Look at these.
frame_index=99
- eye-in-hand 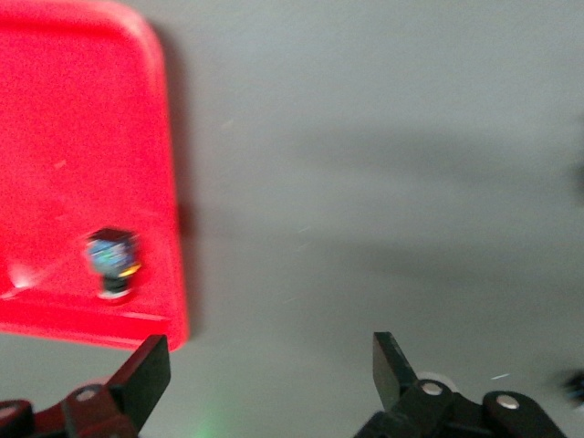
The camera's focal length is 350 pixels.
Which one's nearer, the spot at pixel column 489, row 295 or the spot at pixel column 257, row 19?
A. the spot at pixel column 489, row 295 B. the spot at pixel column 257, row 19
B
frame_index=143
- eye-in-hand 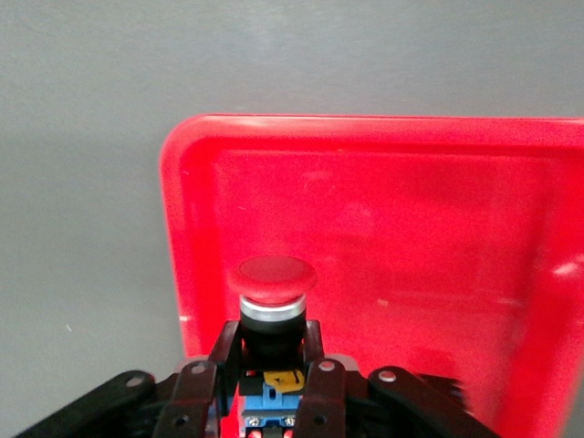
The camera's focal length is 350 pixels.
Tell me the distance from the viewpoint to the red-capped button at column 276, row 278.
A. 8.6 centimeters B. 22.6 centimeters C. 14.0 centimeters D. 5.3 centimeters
C
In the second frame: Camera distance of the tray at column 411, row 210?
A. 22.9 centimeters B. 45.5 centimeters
A
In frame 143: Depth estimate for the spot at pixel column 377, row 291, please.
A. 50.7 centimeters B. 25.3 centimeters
B
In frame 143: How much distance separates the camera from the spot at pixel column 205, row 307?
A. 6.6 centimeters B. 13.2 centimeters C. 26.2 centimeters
C
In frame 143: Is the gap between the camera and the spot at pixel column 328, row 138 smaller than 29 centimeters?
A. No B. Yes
B
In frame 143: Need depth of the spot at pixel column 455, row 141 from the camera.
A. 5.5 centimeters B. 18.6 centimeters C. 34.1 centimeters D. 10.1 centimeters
B
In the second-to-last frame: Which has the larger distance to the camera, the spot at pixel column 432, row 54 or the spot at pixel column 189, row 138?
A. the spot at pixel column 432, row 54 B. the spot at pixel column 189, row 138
B
